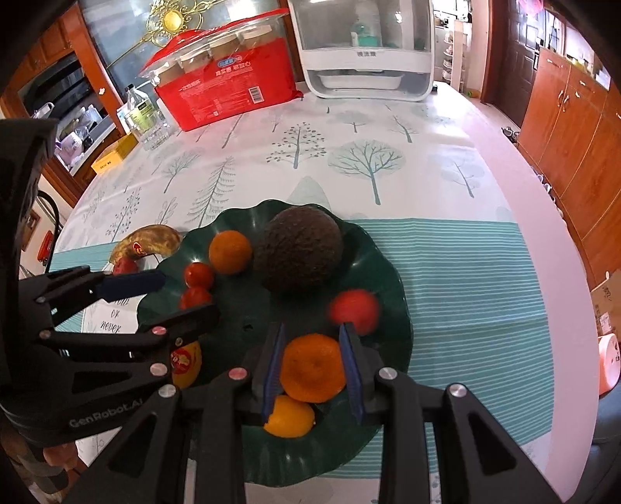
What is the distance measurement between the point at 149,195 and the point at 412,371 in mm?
457

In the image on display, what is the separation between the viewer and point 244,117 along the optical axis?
41.2 centimetres

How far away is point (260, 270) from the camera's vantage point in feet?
0.558

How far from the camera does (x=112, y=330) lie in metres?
0.215

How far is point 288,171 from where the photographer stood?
0.285 m

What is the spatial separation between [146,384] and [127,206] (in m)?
0.435

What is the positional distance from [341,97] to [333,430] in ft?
1.690

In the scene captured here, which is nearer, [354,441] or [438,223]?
[354,441]

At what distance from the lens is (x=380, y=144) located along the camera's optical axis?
287 millimetres

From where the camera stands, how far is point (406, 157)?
26.6 cm

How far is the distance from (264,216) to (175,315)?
0.137m

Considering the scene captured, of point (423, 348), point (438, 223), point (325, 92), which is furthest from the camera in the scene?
point (325, 92)

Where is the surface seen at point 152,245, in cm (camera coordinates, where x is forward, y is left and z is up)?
(23.2, 18.6, 2.4)

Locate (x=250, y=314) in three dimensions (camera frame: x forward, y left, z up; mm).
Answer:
(190, 50, -40)

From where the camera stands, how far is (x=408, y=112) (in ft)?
1.084

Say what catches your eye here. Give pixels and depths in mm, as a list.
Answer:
- blurred red fruit (354, 310): 153 mm
- orange (312, 368): 133 mm
- dark green leaf-shaped plate (388, 271): 168 mm

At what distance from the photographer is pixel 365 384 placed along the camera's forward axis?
7.1 centimetres

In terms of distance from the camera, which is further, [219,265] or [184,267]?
[184,267]
